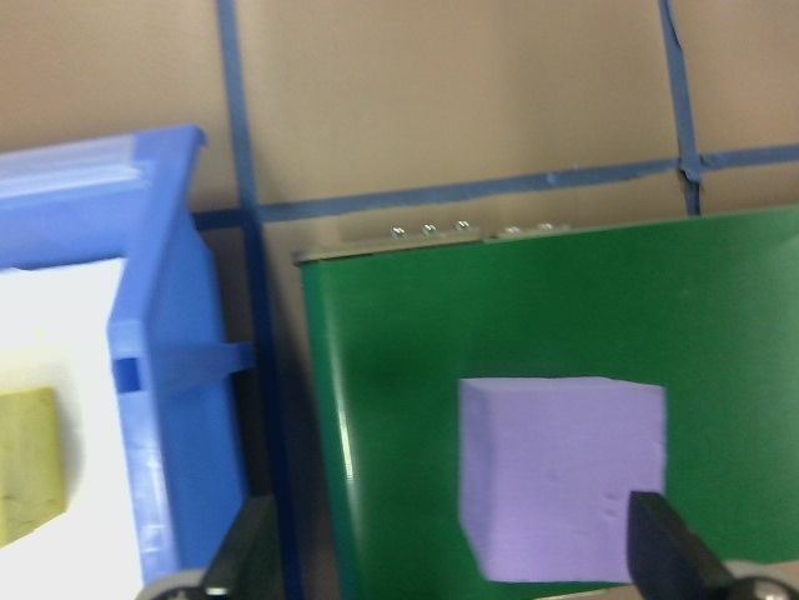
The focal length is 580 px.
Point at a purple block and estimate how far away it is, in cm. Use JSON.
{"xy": [556, 450], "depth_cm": 19.1}
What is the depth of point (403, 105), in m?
0.32
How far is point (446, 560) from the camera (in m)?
0.24
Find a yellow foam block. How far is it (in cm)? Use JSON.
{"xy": [31, 465], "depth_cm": 24.8}
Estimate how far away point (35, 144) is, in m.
0.31
